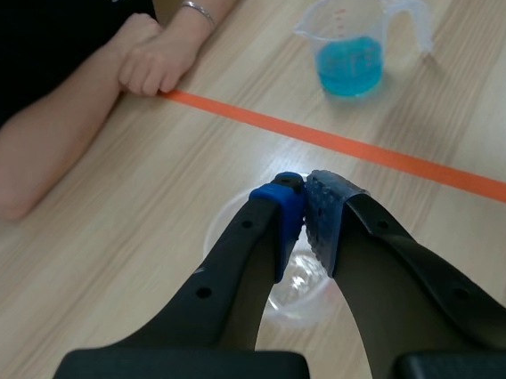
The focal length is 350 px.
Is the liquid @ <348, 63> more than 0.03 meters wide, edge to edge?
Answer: Yes.
